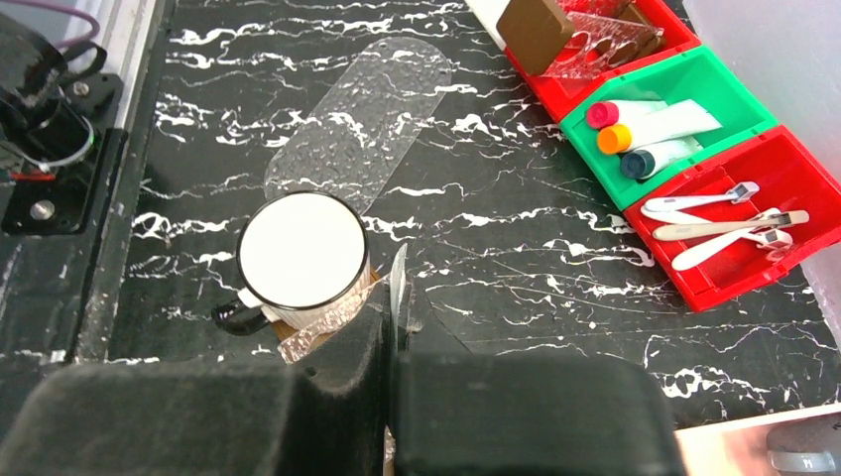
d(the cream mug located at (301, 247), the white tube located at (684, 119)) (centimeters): 42.9
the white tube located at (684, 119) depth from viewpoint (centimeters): 46.5
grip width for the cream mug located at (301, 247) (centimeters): 9.7
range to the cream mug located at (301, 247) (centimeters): 29.5
